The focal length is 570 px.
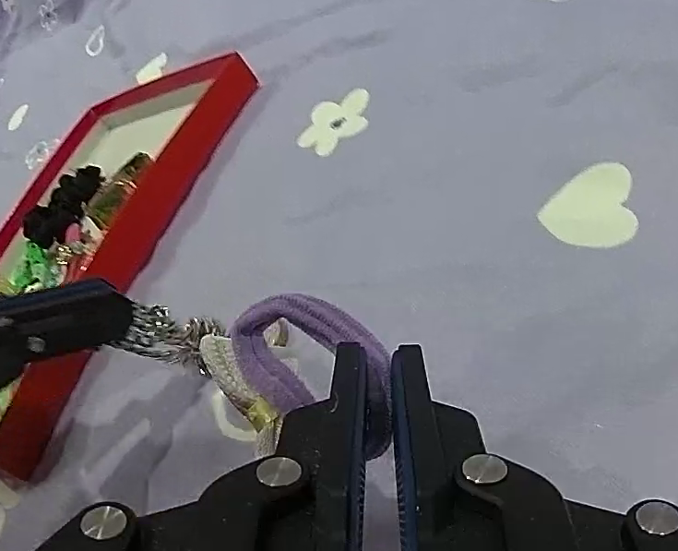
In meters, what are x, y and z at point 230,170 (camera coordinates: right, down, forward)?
(-0.062, -0.058, 0.313)

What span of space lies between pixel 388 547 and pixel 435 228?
12.0 centimetres

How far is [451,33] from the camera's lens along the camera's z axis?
0.901 feet

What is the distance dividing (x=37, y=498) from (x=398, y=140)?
0.238m

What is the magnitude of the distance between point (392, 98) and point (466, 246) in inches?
4.13

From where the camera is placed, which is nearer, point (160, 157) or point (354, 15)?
point (160, 157)

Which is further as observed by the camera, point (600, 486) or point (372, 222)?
point (372, 222)

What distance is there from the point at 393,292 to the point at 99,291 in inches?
4.18

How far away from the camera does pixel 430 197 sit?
22.6cm

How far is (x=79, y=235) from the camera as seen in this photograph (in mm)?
340

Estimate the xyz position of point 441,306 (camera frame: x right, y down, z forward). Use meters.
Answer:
(0.035, 0.011, 0.195)

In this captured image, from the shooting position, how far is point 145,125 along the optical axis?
1.402 ft

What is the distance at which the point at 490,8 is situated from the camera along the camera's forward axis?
0.884 feet

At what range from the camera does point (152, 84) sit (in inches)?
16.15

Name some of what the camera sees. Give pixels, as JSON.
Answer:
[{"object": "purple hair tie", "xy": [287, 346]}]

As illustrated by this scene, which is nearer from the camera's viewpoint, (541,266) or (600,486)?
(600,486)

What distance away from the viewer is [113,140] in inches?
17.67

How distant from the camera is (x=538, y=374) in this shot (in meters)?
0.163
